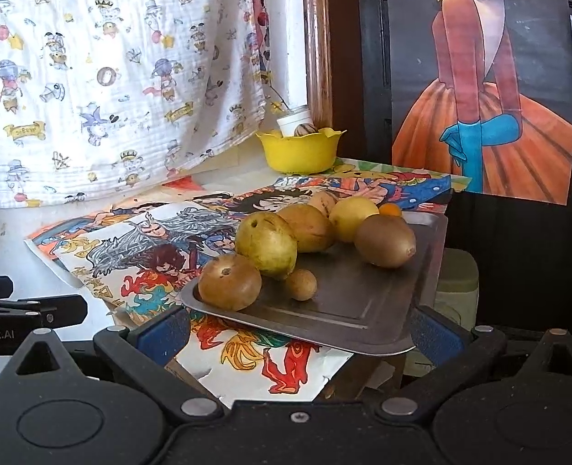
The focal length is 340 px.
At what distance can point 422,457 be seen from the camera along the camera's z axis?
0.042 m

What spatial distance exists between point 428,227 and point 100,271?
15.24 inches

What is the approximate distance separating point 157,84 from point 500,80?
35.32 inches

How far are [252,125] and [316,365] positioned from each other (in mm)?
699

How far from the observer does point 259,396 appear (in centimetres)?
18.4

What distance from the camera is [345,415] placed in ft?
0.178

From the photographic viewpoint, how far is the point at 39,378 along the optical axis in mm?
55

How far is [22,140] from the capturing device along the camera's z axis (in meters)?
0.388

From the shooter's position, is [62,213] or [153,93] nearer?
[62,213]

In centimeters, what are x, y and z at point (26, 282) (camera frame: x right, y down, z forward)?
(-43.9, 8.5, 45.0)

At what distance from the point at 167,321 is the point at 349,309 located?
180 mm

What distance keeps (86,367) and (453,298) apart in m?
0.875

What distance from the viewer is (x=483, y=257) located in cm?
96.9

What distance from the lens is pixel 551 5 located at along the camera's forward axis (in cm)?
58.9

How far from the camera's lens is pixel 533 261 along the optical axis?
872 millimetres

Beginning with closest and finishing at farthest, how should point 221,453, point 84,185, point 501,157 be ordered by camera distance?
1. point 221,453
2. point 84,185
3. point 501,157

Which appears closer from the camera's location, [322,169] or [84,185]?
[84,185]

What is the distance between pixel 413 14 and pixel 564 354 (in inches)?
42.88

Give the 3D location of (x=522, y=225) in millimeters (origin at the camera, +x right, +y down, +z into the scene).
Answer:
(725, -19, 865)

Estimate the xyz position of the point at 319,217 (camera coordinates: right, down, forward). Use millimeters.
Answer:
(36, -16, 360)

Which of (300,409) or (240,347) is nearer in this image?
(300,409)

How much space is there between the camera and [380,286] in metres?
0.291

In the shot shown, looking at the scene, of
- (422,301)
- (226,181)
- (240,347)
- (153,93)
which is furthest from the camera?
(226,181)
